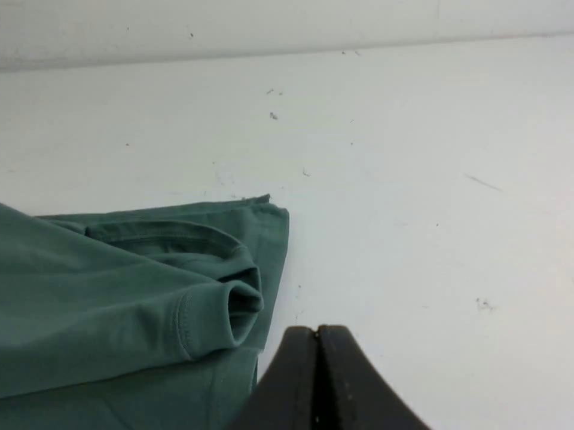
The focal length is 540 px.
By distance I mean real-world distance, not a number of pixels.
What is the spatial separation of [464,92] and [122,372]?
51.1 centimetres

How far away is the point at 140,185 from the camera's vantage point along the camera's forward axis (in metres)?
0.53

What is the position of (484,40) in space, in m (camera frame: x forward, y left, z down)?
(0.754, -0.274, -0.242)

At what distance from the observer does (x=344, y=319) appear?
14.58 inches

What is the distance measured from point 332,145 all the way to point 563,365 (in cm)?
31.3

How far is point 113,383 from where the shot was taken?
0.948 feet

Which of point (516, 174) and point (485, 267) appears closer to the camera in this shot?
point (485, 267)

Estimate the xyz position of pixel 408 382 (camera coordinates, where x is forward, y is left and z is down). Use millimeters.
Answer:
(325, -73, 101)

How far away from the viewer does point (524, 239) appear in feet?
1.38

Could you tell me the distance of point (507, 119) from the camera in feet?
1.89

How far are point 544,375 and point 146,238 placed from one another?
284 millimetres

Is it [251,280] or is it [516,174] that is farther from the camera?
[516,174]

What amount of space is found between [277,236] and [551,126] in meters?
0.33

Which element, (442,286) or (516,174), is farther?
(516,174)

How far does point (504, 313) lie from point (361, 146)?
0.25 m

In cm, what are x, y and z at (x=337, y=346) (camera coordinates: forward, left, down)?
(10.2, -1.0, 2.5)

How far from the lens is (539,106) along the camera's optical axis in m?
0.59

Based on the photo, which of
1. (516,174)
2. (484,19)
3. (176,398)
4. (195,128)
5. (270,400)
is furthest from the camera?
(484,19)

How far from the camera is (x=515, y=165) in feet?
1.65

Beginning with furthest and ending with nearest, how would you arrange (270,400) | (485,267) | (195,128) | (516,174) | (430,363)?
(195,128) > (516,174) > (485,267) > (430,363) > (270,400)

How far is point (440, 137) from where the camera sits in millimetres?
557

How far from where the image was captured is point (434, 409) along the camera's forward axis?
309mm

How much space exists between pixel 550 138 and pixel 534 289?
0.22 m
